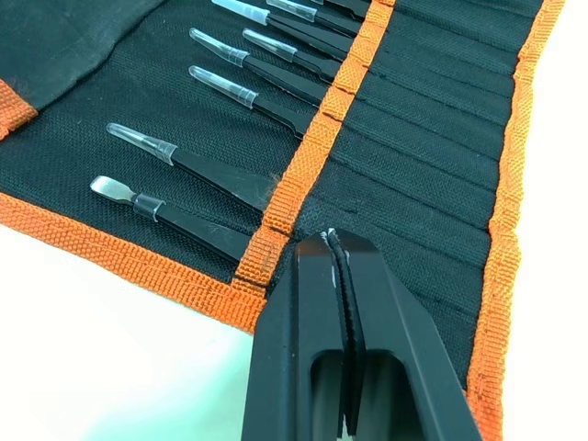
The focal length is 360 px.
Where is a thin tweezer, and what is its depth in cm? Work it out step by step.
Location: (223, 241)
Edge pixels: (90, 185), (244, 250)
Apparent size = √((244 - 90)² + (250 - 185)²) = 167 px
Actual size ≈ 5.2 cm
Distance = focal length · actual size / apparent size = 360 · 5.2 / 167 = 11.2 cm
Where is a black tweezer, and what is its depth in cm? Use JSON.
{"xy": [305, 89], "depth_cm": 13.0}
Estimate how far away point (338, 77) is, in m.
0.133
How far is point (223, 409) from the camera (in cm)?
8.6
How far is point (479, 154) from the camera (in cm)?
12.5
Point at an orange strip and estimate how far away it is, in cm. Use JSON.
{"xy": [491, 344], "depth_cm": 9.4}
